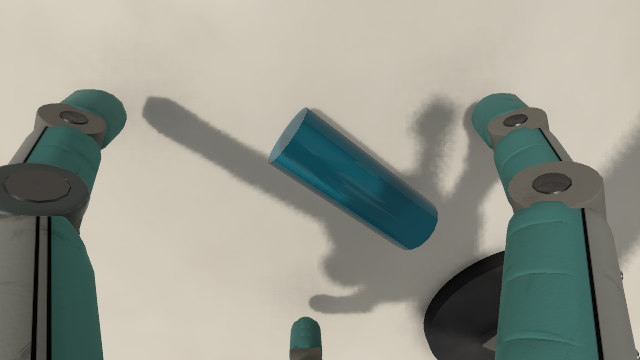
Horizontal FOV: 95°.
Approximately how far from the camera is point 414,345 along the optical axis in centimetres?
28.4

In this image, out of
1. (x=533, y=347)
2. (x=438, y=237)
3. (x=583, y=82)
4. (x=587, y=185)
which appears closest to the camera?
(x=533, y=347)

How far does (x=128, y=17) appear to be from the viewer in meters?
0.143

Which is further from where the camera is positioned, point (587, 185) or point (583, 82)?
point (583, 82)

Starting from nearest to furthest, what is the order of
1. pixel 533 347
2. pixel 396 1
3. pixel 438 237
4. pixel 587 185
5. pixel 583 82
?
pixel 533 347 < pixel 587 185 < pixel 396 1 < pixel 583 82 < pixel 438 237

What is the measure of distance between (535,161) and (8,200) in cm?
14.4

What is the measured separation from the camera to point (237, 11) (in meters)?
0.144

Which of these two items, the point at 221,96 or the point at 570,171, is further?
the point at 221,96

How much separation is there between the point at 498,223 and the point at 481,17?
14.1cm

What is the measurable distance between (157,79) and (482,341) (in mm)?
308

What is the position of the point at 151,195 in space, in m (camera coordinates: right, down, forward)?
(-0.109, 0.010, 0.191)

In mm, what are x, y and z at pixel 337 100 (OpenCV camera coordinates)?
(10, -45, 167)

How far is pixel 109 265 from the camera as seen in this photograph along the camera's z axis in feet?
0.712

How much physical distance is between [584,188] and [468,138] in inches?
4.38

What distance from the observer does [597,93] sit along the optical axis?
172mm

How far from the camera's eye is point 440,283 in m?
0.244

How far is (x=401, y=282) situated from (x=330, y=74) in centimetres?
17.4

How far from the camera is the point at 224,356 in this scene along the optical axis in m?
0.277

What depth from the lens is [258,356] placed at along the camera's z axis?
28.0 cm

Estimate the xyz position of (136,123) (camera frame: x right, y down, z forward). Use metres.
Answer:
(-0.105, -0.032, 0.168)

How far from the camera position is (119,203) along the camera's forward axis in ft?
0.631

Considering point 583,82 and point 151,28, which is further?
point 583,82
